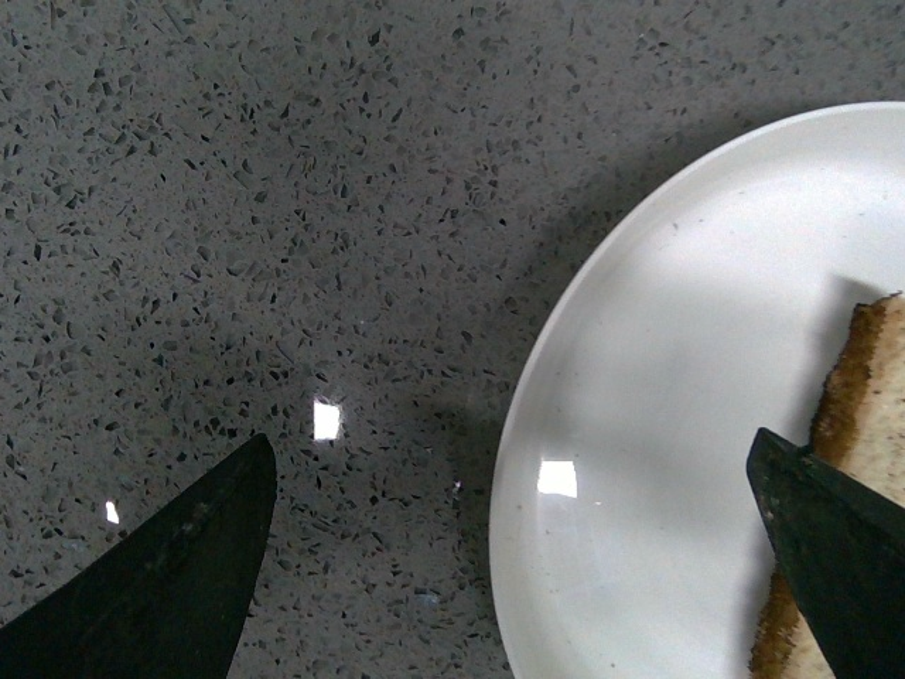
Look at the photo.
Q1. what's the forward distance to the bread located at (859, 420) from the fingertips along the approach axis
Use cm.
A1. Roughly 2.4 centimeters.

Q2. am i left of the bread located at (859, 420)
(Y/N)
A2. Y

